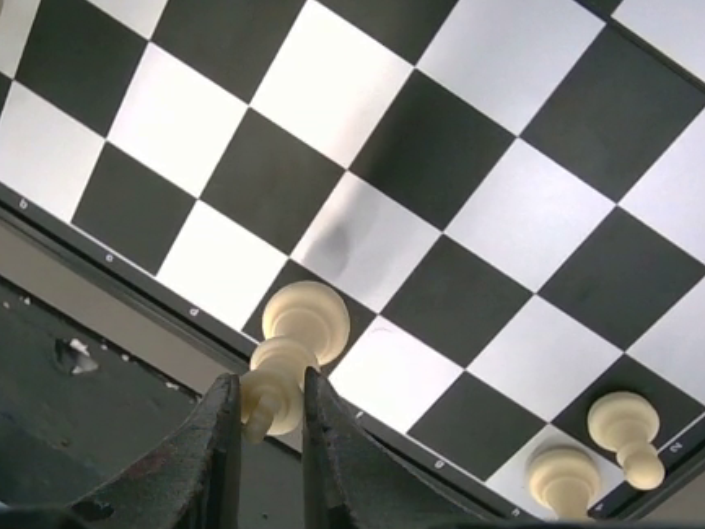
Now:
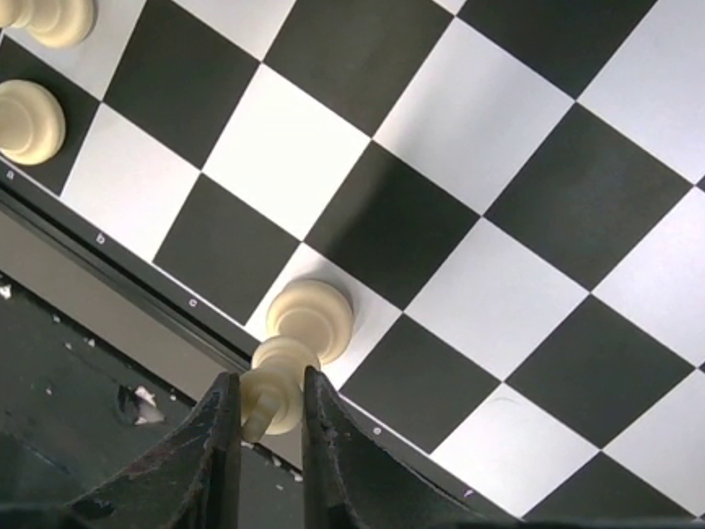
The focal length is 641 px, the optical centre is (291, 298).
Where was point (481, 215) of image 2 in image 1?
[346, 169]
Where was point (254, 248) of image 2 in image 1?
[157, 206]
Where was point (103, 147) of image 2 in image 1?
[18, 120]
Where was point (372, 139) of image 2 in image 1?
[249, 106]
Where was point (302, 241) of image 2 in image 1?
[198, 199]
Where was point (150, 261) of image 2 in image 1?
[69, 222]
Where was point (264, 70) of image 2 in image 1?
[152, 48]
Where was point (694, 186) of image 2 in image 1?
[518, 138]
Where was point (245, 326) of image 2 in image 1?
[156, 276]
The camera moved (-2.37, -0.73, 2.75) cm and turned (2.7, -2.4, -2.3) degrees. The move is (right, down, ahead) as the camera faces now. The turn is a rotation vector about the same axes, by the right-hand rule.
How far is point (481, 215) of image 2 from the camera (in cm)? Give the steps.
Same point in image 1: (346, 169)
Lens distortion: small
Corrected for the turn = (346, 169) rotated by (-2.7, 2.4, 2.3) degrees = (377, 202)
Shift in x = 377 − 481 = -104 px
Pixels from centre = 377 − 291 = 86 px
Depth = (focal length × move right − pixels from centre × move ahead) ÷ shift = (641 × (-2.37) − 86 × 2.75) ÷ (-104) = (-1519.17 − 236.5) ÷ (-104) = -1755.67 ÷ (-104) = 16.9 cm
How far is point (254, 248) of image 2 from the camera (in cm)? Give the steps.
Same point in image 1: (157, 206)
Lens distortion: small
Corrected for the turn = (157, 206) rotated by (-2.7, 2.4, 2.3) degrees = (189, 233)
Shift in x = 189 − 254 = -65 px
Pixels from centre = 189 − 291 = -102 px
Depth = (focal length × move right − pixels from centre × move ahead) ÷ shift = (641 × (-2.37) − (-102) × 2.75) ÷ (-65) = (-1519.17 − (-280.5)) ÷ (-65) = -1238.67 ÷ (-65) = 19.1 cm
